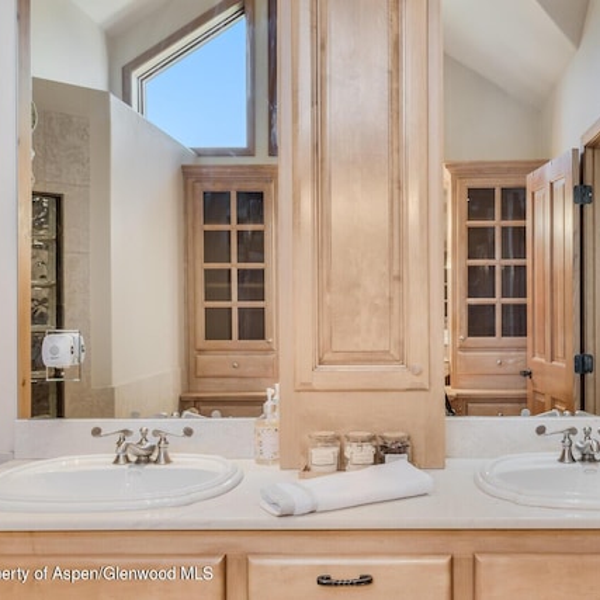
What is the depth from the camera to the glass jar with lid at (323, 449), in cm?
166.9
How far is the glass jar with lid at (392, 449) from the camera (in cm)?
170.5
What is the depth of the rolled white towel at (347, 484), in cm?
146.7
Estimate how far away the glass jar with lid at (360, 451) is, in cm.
166.7
